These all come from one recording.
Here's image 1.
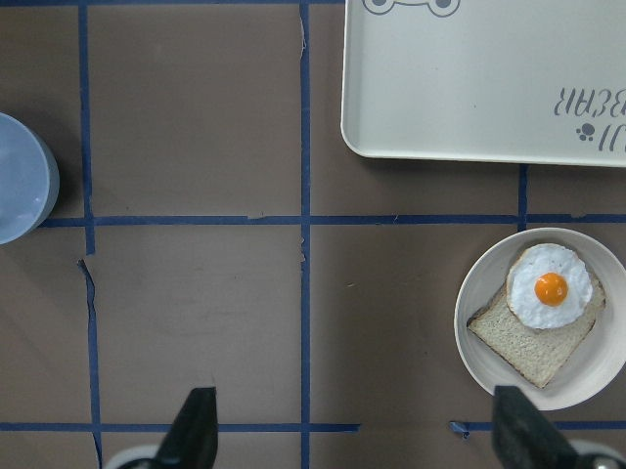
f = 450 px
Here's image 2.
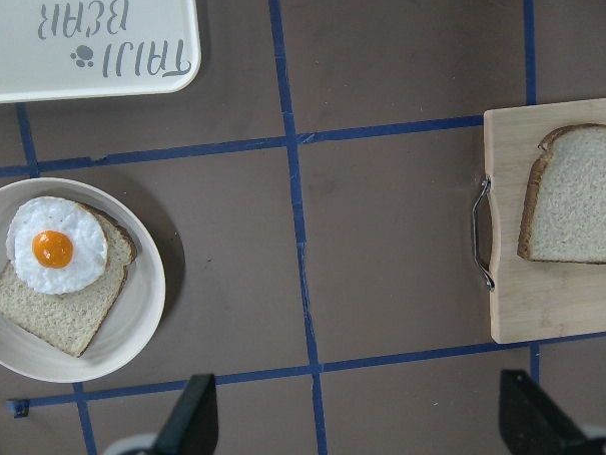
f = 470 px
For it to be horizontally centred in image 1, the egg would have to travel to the left.
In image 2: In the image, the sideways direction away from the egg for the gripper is right.
